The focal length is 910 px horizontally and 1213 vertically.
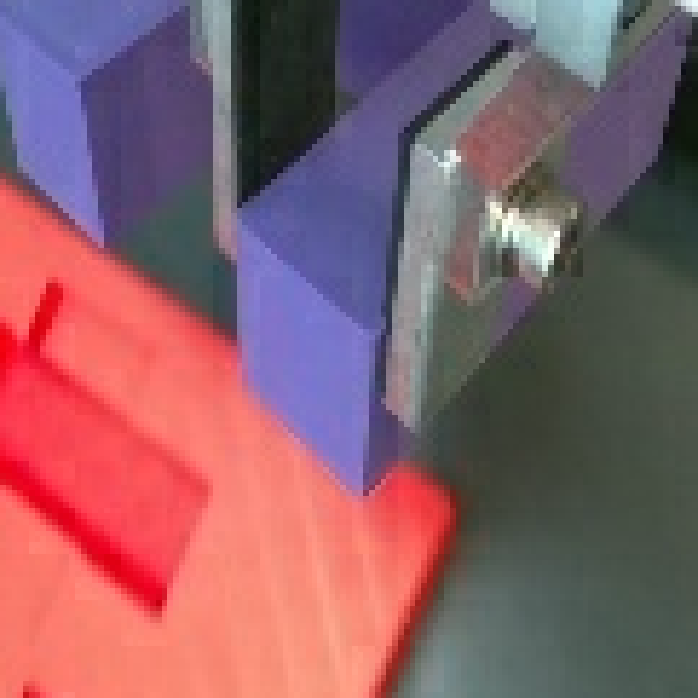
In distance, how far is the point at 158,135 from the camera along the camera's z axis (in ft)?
0.641

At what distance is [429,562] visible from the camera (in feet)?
0.834

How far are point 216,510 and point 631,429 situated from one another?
0.138 m

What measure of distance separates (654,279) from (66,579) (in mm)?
204

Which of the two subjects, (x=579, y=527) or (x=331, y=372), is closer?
(x=331, y=372)

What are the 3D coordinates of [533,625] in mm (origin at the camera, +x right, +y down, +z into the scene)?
(60, 68, 295)

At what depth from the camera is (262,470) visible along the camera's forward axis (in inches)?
10.33

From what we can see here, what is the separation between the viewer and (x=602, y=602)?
29.4cm

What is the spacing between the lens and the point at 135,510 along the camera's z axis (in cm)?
31.2

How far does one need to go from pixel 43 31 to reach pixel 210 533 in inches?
4.75

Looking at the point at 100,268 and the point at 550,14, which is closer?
the point at 550,14

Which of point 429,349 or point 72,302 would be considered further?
point 72,302

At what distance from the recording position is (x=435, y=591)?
301 millimetres

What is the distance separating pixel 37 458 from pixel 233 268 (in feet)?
0.290

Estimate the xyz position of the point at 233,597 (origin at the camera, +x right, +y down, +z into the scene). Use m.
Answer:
(-0.033, 0.054, 0.257)

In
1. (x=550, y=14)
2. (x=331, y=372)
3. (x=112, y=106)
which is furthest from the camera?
(x=112, y=106)

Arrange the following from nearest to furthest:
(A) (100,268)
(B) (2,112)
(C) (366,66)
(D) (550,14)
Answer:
(D) (550,14)
(C) (366,66)
(A) (100,268)
(B) (2,112)

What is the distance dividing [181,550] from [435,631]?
0.292 ft

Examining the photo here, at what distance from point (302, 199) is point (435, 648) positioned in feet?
0.573

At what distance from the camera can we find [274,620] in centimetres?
25.5

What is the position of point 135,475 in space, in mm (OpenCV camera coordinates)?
(-75, 34, 314)

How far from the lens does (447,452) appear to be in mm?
309

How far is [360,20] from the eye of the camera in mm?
216
